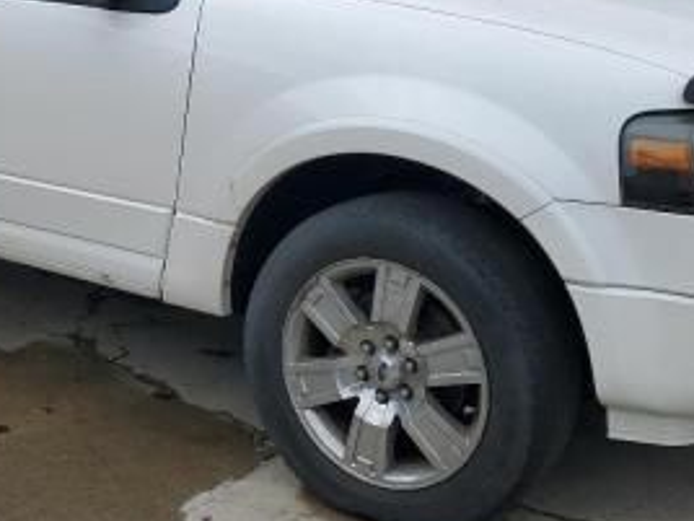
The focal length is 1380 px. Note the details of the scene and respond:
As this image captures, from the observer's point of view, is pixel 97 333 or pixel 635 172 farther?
pixel 97 333

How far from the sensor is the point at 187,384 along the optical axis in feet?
14.7

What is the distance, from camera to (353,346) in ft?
11.5

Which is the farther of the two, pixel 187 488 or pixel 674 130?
pixel 187 488

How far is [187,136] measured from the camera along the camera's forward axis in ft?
12.0

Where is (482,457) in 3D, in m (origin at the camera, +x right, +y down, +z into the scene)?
(0.31, 0.46, 3.36)

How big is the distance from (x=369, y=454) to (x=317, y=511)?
0.25m

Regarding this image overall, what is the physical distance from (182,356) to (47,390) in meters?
0.54

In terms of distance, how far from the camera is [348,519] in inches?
142

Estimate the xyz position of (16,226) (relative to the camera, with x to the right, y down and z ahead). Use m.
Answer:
(-0.99, -0.10, 4.09)

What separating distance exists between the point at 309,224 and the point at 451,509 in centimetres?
77

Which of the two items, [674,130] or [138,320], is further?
[138,320]

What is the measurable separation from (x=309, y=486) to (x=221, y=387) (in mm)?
897

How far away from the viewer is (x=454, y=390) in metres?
3.47

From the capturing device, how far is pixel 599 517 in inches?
147

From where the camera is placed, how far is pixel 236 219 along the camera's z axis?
12.0 ft

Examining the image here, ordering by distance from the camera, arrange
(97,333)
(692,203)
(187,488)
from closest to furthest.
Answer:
(692,203), (187,488), (97,333)

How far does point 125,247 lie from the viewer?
3.88 m

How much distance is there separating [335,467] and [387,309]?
444mm

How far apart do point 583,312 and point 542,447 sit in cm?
34

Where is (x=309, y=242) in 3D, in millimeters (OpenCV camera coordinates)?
(-96, -47, 3506)

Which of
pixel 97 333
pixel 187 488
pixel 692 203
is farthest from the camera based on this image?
pixel 97 333

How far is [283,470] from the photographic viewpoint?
390 cm
